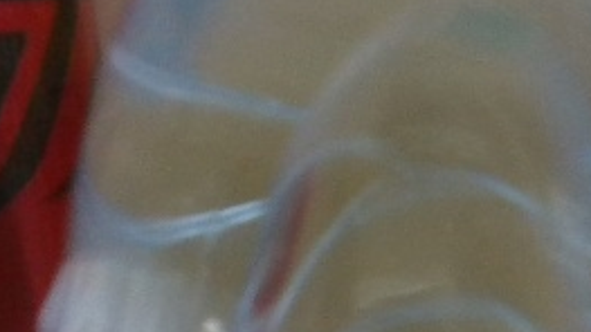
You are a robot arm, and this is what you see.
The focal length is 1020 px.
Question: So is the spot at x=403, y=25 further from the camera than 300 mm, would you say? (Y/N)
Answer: N

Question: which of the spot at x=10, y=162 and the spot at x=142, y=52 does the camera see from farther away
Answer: the spot at x=142, y=52

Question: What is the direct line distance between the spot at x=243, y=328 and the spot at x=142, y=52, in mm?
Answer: 68 mm

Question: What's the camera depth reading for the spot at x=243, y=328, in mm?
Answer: 176 mm

